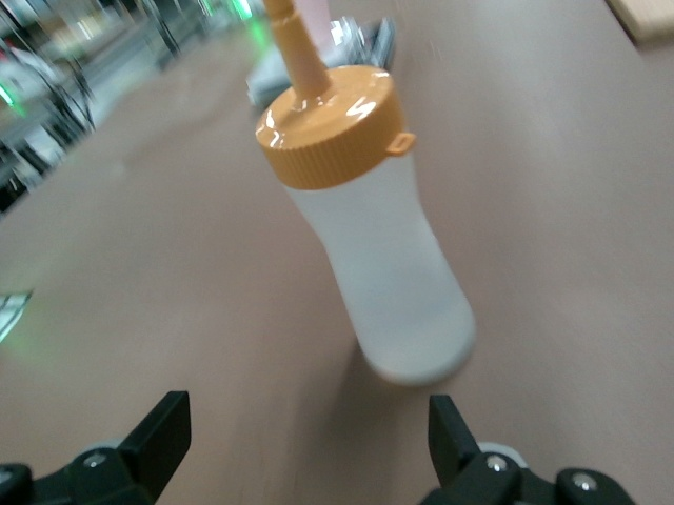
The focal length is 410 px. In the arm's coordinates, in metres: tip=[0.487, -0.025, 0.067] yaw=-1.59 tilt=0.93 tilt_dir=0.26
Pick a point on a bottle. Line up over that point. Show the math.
Bottle: at (335, 142)
Spot straight below the gripper: (366, 455)
Gap right in the picture ≈ 0.041 m (measured in the arm's xy plane; from this camera angle, the point appears left of the landing spot)
Gap up in the picture ≈ 0.044 m
Picture right, in the arm's axes = (cos(yaw), sin(yaw)) = (cos(-1.59), sin(-1.59)) = (-0.019, -1.000)
Picture up, in the arm's axes = (-sin(yaw), cos(yaw)) = (1.000, -0.019)
Move = gap right × picture right + gap up × picture up = 0.041 × (-0.019, -1.000) + 0.044 × (1.000, -0.019) = (0.043, -0.042) m
Target = tip + move = (0.487, -0.025) + (0.043, -0.042) = (0.530, -0.067) m
Distance to move = √(0.043² + (-0.042)²) = 0.060 m
Already lined up (within 0.02 m)? 0.060 ≥ 0.02, so no
